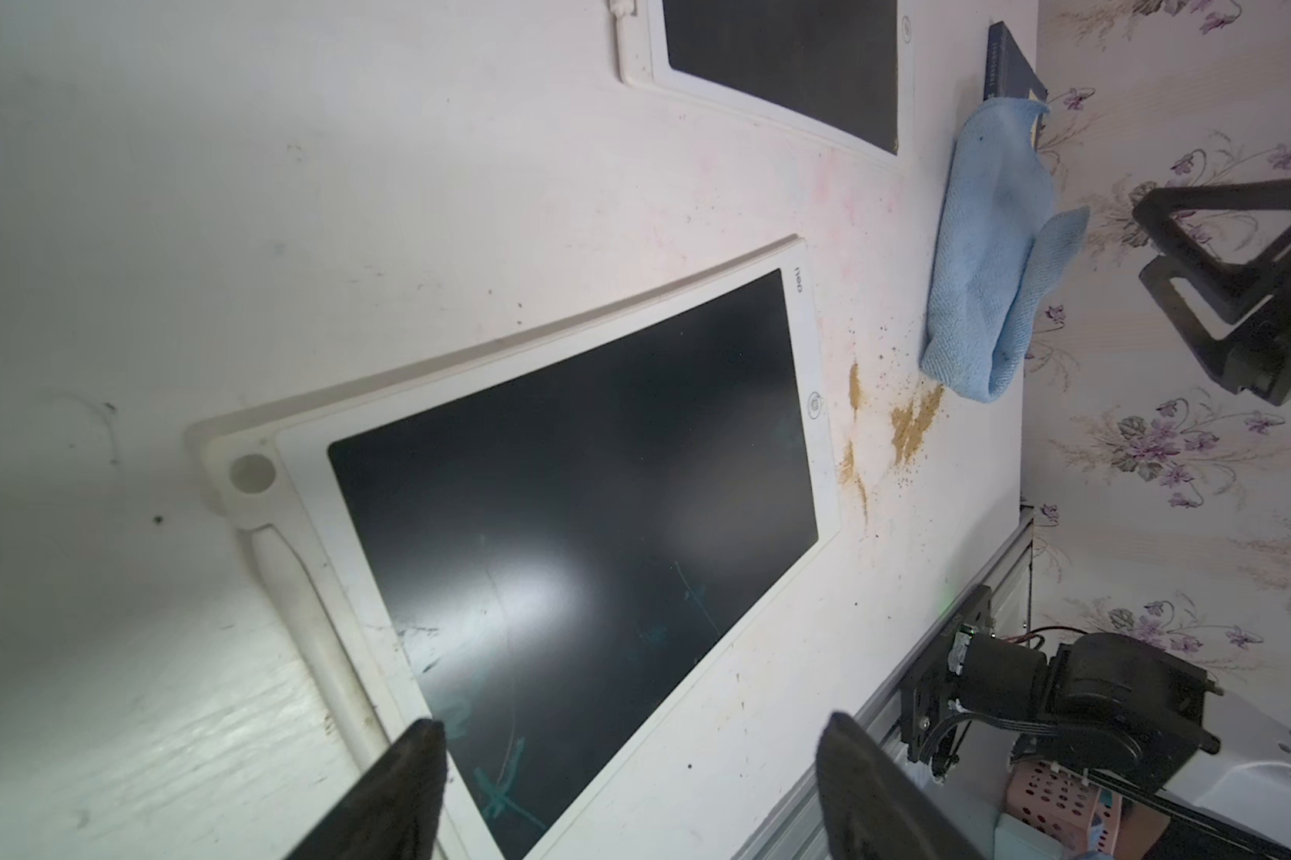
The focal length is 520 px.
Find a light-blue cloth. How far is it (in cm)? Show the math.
Location: (1006, 250)
Endpoints: (979, 401), (1036, 101)
Size in the image = √((1036 − 979)² + (401 − 101)²) = 305 px
Real size ≈ 22.3 cm
Depth = focal length × real size ÷ size in the image = 520 × 22.3 ÷ 305 = 38.0 cm
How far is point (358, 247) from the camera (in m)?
0.129
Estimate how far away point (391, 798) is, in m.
0.075
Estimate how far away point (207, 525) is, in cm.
11.4
